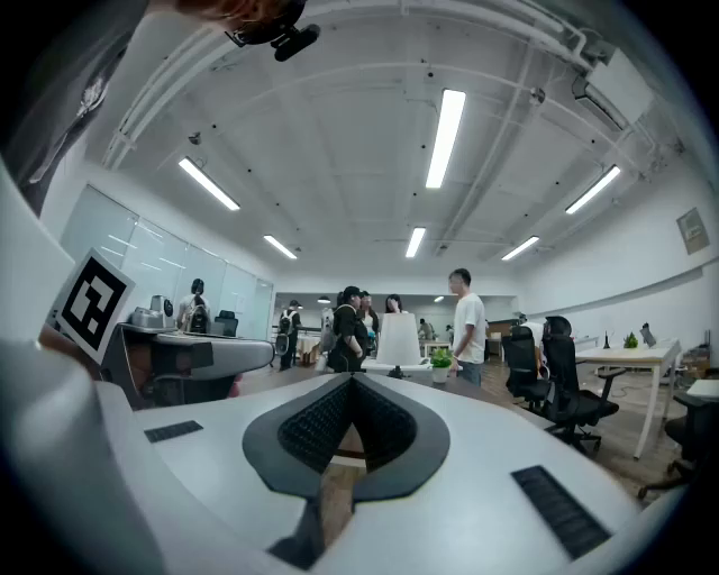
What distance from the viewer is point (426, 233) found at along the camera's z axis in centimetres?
410.9

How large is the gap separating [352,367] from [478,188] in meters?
3.456

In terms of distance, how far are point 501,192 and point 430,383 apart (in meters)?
3.535

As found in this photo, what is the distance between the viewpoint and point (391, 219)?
12.256 ft

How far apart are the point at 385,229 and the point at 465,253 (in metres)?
2.644

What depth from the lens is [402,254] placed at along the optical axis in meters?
4.996

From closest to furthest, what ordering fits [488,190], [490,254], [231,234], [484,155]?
[484,155], [488,190], [231,234], [490,254]

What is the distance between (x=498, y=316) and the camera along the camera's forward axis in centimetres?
492.5

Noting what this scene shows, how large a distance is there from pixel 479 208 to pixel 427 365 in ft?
10.954

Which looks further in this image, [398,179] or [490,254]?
[490,254]

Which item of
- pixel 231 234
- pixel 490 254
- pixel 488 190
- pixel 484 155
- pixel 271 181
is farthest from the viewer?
pixel 490 254

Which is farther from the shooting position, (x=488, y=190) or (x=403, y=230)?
(x=403, y=230)

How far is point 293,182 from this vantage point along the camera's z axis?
278.0cm

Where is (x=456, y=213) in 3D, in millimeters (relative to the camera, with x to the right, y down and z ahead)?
(1948, -1458, 2989)

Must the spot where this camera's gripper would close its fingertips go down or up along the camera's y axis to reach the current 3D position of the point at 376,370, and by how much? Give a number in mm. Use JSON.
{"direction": "down", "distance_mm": 665}

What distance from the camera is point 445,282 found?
4.779m

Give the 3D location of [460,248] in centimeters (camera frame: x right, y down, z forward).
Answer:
(292.1, -109.9, 446.4)

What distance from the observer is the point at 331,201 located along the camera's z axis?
327.7 centimetres

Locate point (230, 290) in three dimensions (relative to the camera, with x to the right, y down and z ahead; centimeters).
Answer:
(-294.7, 8.8, 335.4)

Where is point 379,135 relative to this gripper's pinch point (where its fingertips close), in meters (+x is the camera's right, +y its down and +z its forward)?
(0.279, -2.153, 1.784)

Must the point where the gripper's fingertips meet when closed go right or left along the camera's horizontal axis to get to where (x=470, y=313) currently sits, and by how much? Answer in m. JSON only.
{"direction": "right", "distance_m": 0.975}

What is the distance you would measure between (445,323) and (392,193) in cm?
410.9

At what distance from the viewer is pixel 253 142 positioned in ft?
6.149

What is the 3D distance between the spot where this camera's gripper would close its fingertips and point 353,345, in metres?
1.474

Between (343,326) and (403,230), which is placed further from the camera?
(403,230)

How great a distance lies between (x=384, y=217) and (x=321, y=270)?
2.491 m

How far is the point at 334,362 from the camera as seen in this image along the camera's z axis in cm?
154.8
